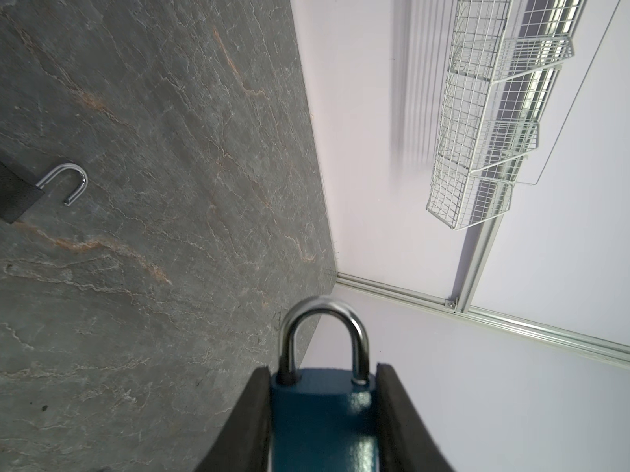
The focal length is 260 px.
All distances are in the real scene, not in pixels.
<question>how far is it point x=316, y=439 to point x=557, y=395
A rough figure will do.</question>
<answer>867 millimetres.</answer>
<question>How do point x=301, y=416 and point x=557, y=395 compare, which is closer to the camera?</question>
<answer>Point x=301, y=416.</answer>
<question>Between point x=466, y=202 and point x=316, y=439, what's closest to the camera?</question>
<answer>Point x=316, y=439.</answer>
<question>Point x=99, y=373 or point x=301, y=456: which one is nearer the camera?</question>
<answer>Point x=301, y=456.</answer>
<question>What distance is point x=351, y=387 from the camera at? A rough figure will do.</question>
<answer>88 millimetres.</answer>
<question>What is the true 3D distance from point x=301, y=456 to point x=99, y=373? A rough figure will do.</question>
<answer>276 millimetres.</answer>
